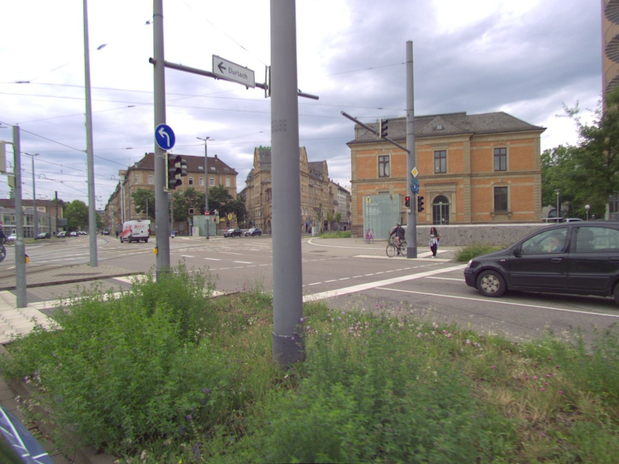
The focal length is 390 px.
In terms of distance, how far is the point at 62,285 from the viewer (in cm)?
1071

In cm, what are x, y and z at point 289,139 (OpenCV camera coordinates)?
(-18, -81, 345)

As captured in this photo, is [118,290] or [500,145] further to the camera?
[500,145]

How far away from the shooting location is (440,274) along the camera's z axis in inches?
480

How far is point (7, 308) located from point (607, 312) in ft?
35.2

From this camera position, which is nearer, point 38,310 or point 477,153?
point 38,310

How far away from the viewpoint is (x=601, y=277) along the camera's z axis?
21.2 ft

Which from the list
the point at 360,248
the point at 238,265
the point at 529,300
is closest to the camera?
the point at 529,300

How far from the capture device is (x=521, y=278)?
739 centimetres

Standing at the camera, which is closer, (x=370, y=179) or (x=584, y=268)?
(x=584, y=268)

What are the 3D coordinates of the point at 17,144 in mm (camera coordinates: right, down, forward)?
(-5701, -1672, 7607)

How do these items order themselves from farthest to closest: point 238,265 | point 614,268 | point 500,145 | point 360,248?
point 500,145 > point 360,248 > point 238,265 > point 614,268

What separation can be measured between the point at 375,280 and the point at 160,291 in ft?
18.6

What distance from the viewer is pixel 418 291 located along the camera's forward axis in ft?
27.7

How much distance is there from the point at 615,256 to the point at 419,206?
121 ft

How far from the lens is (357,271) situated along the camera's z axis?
1350 centimetres

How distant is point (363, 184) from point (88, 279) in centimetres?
3638

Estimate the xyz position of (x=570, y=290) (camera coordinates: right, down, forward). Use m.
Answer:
(4.66, 1.01, 6.83)

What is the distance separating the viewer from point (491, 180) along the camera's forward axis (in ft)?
135

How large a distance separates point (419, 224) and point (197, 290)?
36.5 metres

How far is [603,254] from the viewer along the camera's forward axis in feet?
21.6

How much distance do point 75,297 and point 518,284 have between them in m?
9.21

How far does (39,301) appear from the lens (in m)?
8.18
